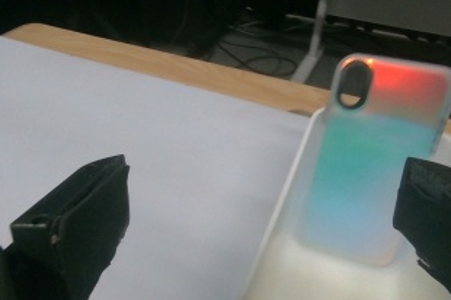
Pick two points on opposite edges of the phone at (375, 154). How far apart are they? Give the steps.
Real size ≈ 14.7 cm
Endpoints: (347, 256), (402, 60)
Size in the image = √((402 − 347)² + (256 − 60)²) = 204 px
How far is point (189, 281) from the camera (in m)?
0.234
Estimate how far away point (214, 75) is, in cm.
47.5
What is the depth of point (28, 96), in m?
0.396
